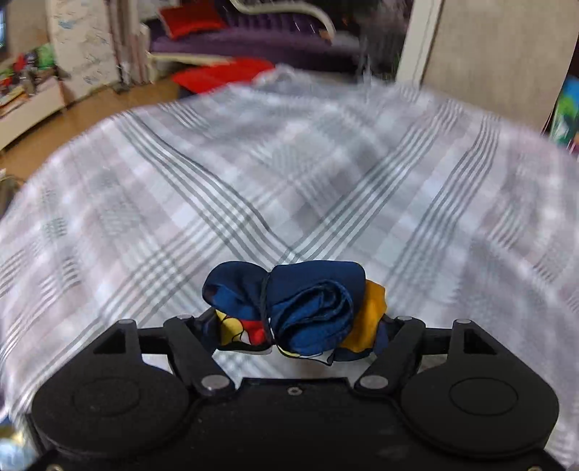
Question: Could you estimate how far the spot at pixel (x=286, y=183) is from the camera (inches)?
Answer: 11.3

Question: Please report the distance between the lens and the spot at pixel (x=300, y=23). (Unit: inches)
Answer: 48.2

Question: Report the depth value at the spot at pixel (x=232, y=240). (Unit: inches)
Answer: 10.1

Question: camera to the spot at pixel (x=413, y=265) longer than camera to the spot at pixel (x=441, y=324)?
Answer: yes

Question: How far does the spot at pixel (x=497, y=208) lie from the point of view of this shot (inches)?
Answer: 11.5

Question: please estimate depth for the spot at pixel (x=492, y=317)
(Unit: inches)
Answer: 9.2

